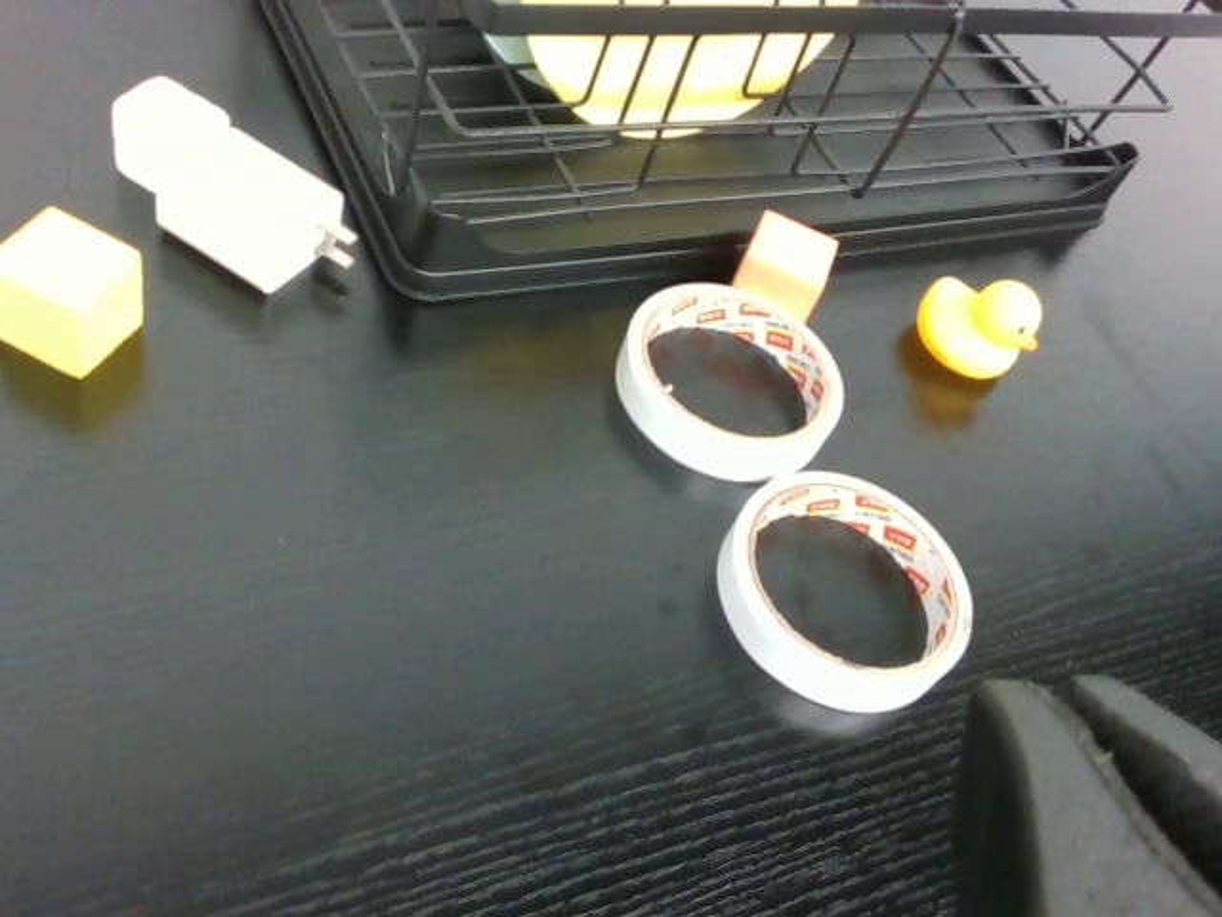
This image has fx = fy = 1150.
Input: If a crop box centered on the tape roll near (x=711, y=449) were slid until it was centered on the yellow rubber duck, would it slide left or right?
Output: right
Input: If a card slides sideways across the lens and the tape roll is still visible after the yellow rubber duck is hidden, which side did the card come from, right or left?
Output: right
